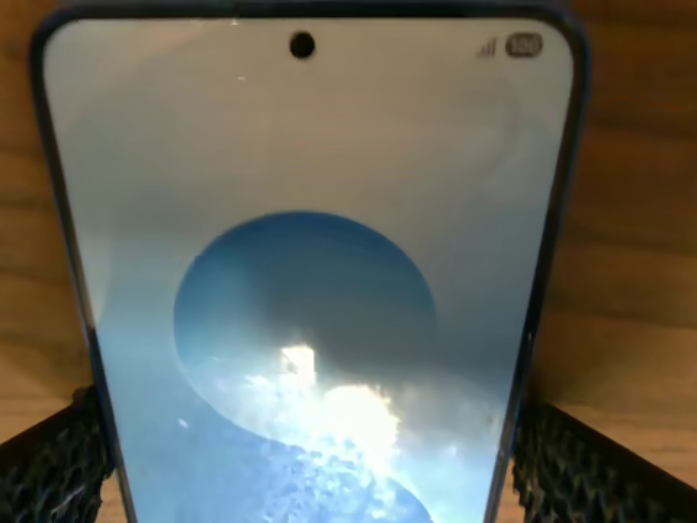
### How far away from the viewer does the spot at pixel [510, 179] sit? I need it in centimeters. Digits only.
7.2

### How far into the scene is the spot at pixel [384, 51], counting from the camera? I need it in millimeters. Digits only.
64

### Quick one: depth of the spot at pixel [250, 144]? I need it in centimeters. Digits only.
6.7

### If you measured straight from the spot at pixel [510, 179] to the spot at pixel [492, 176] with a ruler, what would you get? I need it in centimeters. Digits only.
0.3

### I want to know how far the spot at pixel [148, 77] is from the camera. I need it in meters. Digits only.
0.063

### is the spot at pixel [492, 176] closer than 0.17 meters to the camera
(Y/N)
Y

